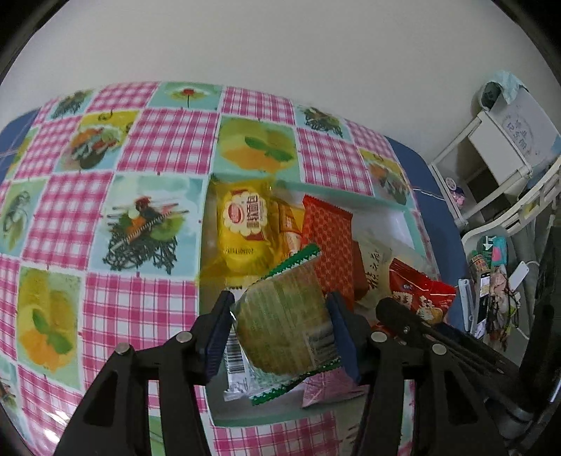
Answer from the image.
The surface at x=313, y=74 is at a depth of 30.7 centimeters.
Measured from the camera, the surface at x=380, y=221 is 29.5 centimeters away.
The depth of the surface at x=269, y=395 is 10.0 centimeters.
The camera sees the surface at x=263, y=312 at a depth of 9.5 centimeters.
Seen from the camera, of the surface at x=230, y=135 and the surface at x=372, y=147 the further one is the surface at x=372, y=147.
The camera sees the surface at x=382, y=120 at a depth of 40.5 centimeters.
